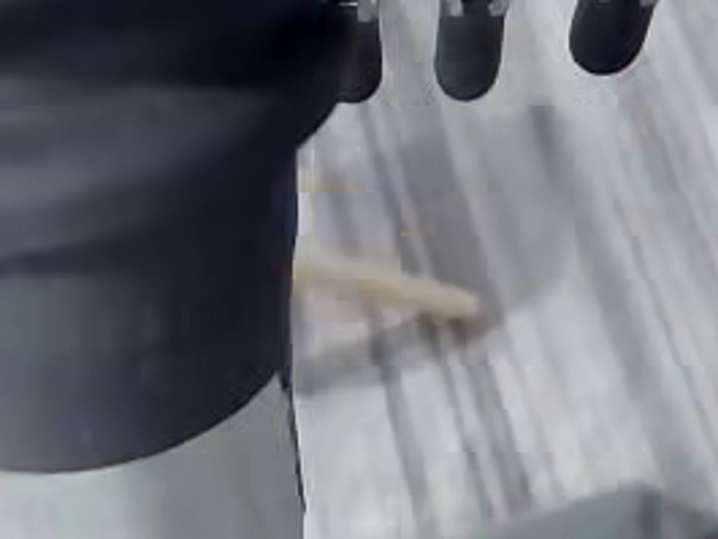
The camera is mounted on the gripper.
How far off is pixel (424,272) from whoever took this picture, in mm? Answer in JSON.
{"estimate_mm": 698}

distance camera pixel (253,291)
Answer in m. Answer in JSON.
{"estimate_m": 0.061}

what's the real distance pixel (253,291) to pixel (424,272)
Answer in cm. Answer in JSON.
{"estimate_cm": 64.0}

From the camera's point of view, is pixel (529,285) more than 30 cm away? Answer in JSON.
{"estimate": true}

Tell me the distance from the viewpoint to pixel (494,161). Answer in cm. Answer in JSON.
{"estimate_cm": 67.5}

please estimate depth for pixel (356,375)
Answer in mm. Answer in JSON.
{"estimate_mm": 721}

